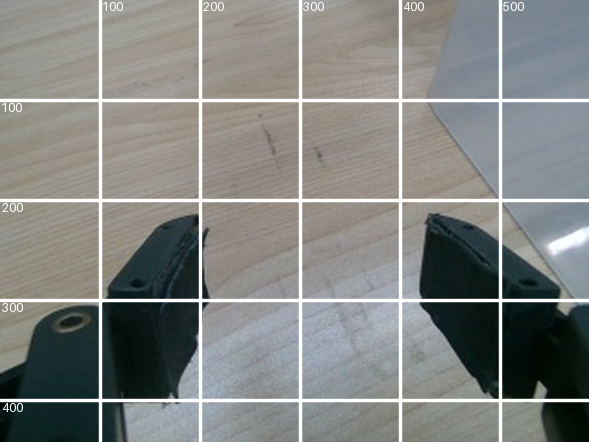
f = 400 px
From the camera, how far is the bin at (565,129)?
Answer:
~143 mm
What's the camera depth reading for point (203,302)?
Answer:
~102 mm
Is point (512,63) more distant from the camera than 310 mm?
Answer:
No
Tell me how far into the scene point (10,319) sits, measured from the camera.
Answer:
~166 mm
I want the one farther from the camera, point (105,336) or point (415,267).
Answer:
Point (415,267)
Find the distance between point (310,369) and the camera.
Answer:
~154 mm
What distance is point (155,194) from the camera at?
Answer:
~195 mm
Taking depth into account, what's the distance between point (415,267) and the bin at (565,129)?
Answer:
~73 mm
